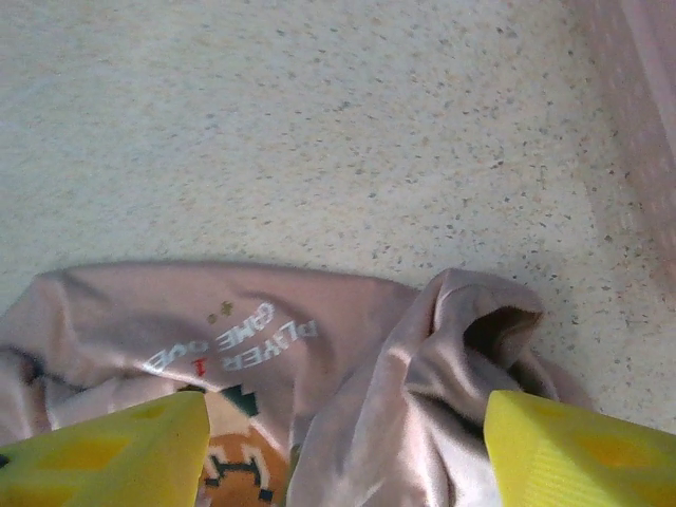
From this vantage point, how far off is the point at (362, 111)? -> 25.6 centimetres
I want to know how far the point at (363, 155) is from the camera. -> 25.5 centimetres
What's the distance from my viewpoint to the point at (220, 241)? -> 30.1 centimetres
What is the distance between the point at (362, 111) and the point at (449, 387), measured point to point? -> 18.2 centimetres
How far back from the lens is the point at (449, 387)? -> 13.1 centimetres
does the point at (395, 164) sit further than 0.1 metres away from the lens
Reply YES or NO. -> YES
